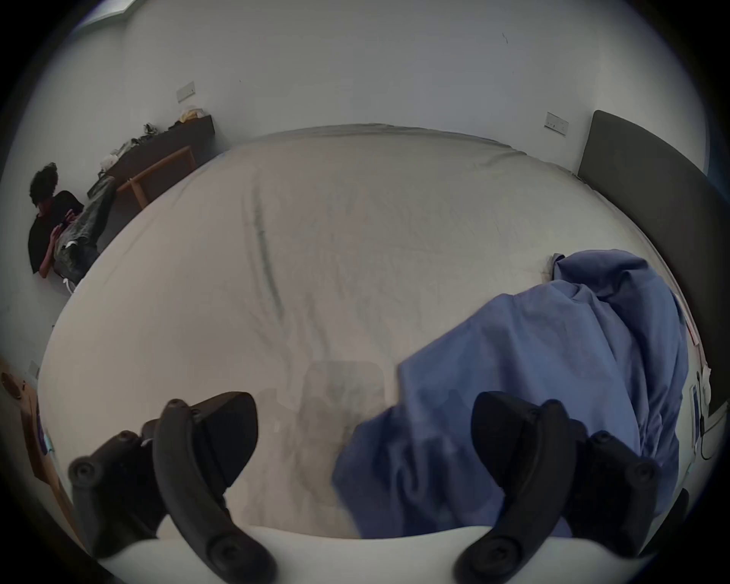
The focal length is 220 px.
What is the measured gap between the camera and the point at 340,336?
0.154 meters

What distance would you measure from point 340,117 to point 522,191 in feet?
3.139

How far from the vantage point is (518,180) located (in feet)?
1.363

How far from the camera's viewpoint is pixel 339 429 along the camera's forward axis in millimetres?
112

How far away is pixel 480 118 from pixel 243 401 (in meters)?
1.311

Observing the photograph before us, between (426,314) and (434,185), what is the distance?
273mm

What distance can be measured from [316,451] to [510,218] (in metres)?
0.365

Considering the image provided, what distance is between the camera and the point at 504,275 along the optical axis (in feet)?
0.634

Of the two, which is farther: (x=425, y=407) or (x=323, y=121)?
(x=323, y=121)

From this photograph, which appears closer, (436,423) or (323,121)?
(436,423)

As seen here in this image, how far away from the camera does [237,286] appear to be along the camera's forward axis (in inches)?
7.37

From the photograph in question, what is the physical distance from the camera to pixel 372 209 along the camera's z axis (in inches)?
10.69

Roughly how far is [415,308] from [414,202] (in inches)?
7.29

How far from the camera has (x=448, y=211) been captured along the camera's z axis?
272 mm

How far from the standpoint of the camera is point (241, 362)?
13.8 centimetres

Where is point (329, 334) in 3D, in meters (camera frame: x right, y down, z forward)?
(-0.027, 0.031, 0.155)

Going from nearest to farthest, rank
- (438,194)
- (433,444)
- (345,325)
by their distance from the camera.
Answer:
1. (433,444)
2. (345,325)
3. (438,194)

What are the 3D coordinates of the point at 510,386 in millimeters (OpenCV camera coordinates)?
(117, 76, 139)

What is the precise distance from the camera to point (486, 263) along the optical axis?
0.671ft

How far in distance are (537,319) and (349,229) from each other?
0.746ft

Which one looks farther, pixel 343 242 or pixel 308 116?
pixel 308 116

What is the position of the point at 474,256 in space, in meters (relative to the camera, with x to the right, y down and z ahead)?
(0.117, -0.039, 0.211)

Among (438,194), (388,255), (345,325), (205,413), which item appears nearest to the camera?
(205,413)
